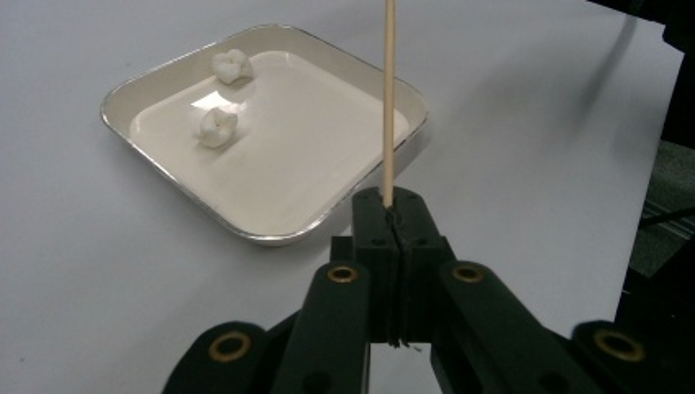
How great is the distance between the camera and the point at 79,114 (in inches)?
8.44

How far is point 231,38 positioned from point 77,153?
0.402ft

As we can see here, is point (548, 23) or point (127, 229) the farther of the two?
point (548, 23)

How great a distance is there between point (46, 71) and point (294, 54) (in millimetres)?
166

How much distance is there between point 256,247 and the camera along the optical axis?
17.1cm

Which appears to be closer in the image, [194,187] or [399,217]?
[399,217]

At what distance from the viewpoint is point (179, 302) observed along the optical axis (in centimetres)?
15.1

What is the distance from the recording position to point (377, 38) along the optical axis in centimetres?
31.0

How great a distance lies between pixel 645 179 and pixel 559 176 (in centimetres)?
6.1

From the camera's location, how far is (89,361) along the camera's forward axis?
0.438ft

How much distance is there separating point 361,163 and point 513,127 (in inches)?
4.72

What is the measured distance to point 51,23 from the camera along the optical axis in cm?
27.0

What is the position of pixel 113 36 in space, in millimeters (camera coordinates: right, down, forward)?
(-178, -122, 268)

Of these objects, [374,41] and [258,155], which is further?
[374,41]

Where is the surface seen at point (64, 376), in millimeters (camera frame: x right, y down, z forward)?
(-104, 66, 130)

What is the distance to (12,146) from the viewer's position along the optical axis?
0.193 metres

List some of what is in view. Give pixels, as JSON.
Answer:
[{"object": "thin wooden skewer", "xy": [389, 99]}]

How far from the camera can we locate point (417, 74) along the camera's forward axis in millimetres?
280
